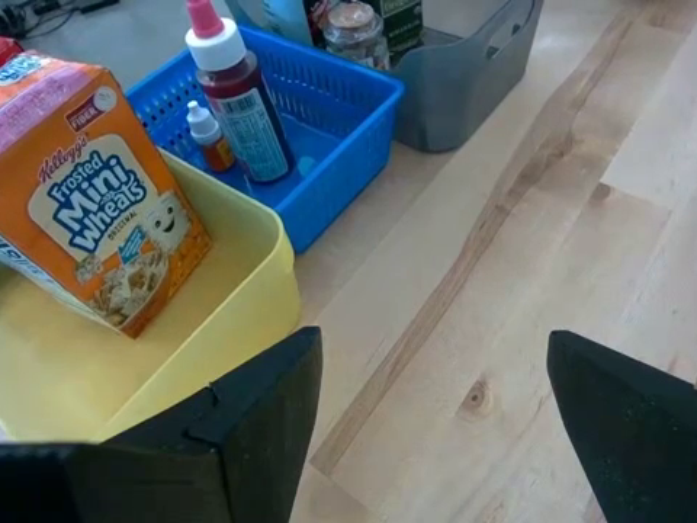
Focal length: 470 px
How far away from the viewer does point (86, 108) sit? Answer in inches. 7.7 in
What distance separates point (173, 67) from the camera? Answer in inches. 12.3 in
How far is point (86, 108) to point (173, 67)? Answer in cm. 13.1 cm
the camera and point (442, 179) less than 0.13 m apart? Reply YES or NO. NO
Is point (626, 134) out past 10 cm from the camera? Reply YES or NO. YES
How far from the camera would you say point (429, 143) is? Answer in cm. 29.9 cm
